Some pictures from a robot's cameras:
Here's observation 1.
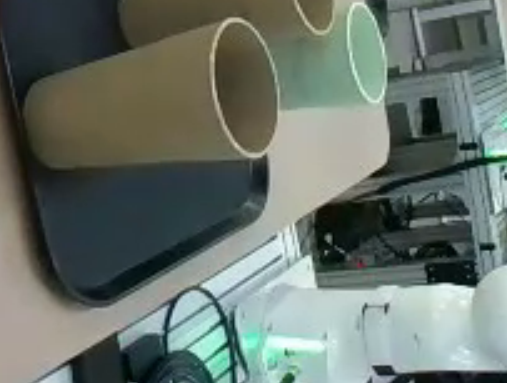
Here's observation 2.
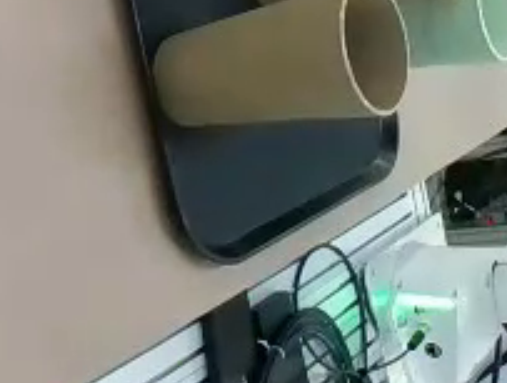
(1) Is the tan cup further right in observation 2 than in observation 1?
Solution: Yes
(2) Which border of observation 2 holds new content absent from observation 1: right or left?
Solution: Left
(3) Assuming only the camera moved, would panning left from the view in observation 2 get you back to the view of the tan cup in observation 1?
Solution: No
